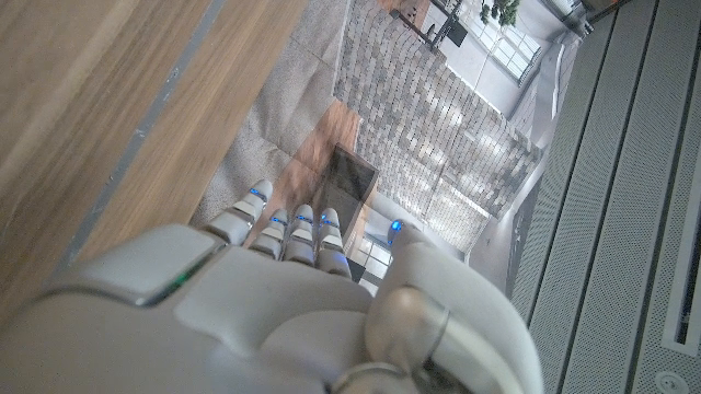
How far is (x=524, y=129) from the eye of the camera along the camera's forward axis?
2.493ft

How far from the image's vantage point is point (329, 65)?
0.567 m

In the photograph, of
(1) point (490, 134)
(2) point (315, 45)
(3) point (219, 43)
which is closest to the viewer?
(3) point (219, 43)

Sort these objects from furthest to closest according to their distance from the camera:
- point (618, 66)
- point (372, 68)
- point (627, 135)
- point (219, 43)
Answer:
point (618, 66) > point (627, 135) > point (372, 68) > point (219, 43)

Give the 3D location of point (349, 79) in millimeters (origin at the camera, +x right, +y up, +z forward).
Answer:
(10, 275, 584)

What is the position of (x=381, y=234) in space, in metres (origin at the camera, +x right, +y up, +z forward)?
(0.087, -0.071, 0.584)

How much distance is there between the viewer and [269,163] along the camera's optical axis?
51.5 centimetres

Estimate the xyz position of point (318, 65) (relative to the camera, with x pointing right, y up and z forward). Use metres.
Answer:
(-0.063, 0.292, 0.557)

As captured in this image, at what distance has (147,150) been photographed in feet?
0.794

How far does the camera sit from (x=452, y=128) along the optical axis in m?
0.674

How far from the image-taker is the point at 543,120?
31.08 inches

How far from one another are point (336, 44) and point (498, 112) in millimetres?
517

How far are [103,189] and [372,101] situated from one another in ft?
1.730

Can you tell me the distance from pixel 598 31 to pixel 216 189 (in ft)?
8.104

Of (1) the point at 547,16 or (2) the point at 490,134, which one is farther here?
(1) the point at 547,16

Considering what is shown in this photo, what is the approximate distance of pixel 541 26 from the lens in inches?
32.51

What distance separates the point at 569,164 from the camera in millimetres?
1426

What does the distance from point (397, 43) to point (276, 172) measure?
0.451m

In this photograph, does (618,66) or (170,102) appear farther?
(618,66)

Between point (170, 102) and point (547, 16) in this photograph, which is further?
point (547, 16)

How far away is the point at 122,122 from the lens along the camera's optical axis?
19.6cm

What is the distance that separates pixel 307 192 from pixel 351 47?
34.8 centimetres

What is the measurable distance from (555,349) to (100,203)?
5.457 feet
